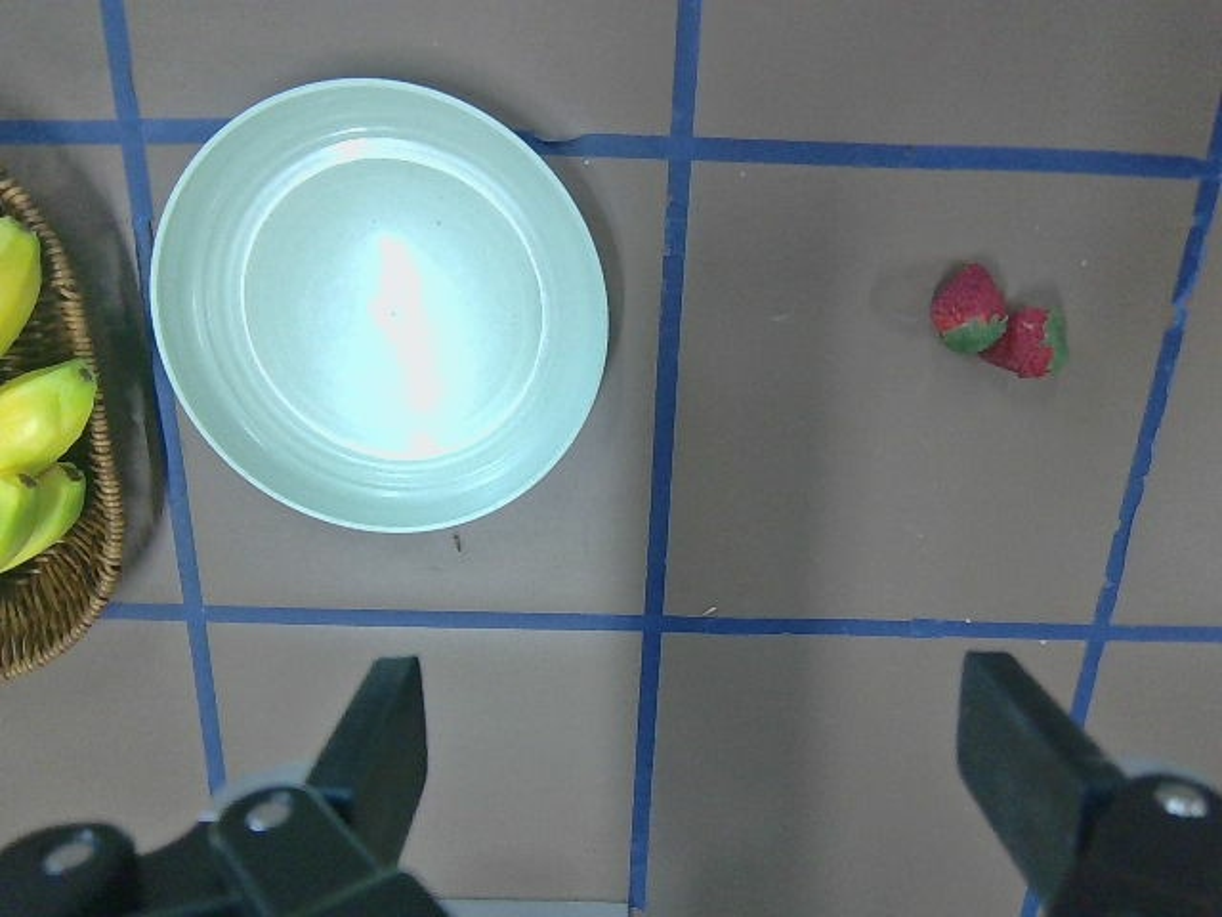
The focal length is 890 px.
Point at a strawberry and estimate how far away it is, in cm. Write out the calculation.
Location: (969, 304)
Opposite edges: (949, 278), (989, 345)
Apparent size = sqrt((989 - 949)**2 + (345 - 278)**2) = 78 px
Real size ~ 3.6 cm
Depth = focal length * real size / apparent size = 890 * 3.6 / 78 = 41.1 cm
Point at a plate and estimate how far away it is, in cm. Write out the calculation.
Location: (379, 291)
Opposite edges: (151, 304), (606, 304)
Apparent size = 606 - 151 = 455 px
Real size ~ 19.5 cm
Depth = focal length * real size / apparent size = 890 * 19.5 / 455 = 38.1 cm
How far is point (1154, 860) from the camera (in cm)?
8.8
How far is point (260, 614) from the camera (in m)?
0.464
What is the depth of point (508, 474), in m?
0.418
